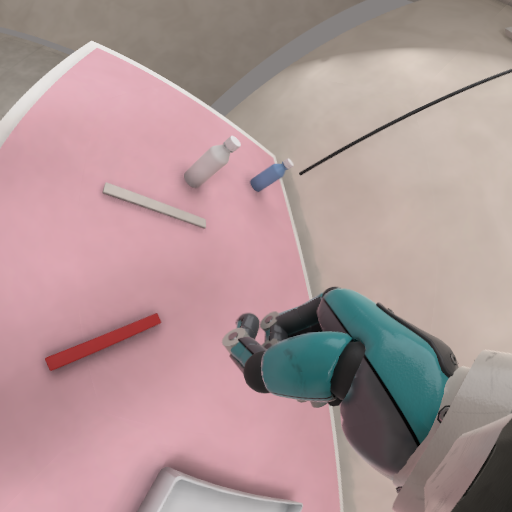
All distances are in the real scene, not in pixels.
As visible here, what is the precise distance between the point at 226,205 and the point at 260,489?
591 millimetres

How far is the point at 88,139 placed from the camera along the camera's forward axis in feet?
0.90

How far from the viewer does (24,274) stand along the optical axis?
0.16 metres

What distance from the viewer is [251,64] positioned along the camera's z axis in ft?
6.90

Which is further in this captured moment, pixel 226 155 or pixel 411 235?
pixel 411 235

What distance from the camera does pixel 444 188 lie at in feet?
1.63

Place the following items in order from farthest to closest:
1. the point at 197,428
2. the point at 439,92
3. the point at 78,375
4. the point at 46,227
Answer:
the point at 439,92 > the point at 197,428 > the point at 46,227 > the point at 78,375

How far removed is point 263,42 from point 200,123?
246.4 centimetres

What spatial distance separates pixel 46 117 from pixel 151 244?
0.978 feet

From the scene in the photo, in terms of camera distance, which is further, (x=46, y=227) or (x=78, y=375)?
(x=46, y=227)

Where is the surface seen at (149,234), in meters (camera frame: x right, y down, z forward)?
(-0.162, -0.033, 0.323)

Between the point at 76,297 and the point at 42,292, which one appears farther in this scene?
the point at 76,297

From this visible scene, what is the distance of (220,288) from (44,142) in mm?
390

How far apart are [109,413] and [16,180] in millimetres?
313

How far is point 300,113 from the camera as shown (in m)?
0.94

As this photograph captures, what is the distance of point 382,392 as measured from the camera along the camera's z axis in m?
0.04

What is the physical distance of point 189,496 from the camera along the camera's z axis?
178 millimetres

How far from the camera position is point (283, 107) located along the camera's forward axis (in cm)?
102.9

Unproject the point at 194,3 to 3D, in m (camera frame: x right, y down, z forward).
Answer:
(-0.631, -2.590, 1.249)

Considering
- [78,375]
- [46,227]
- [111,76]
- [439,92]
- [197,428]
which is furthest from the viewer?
[439,92]

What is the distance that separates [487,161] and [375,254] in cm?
49.9

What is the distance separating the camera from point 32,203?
186 millimetres

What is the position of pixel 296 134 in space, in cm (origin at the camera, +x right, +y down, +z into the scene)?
(18.4, -55.0, 92.9)
